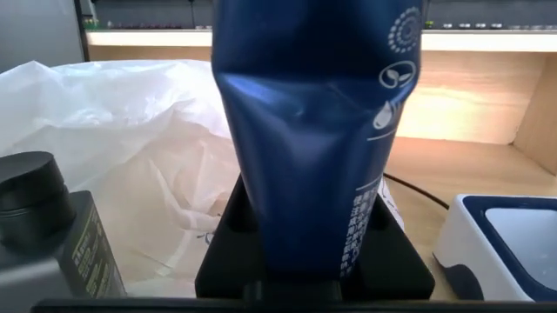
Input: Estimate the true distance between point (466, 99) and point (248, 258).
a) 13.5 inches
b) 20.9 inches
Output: b)
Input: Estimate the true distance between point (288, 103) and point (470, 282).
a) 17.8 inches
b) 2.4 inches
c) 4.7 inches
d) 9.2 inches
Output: d)
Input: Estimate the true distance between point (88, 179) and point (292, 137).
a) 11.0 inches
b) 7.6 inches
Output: b)
